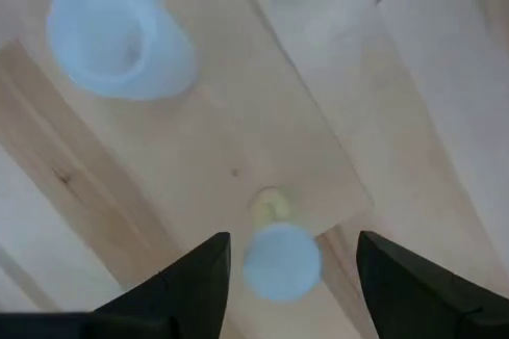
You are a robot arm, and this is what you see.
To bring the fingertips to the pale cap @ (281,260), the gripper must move 0.5 centimetres to the left, 0.4 centimetres down and 0.0 centimetres forward.
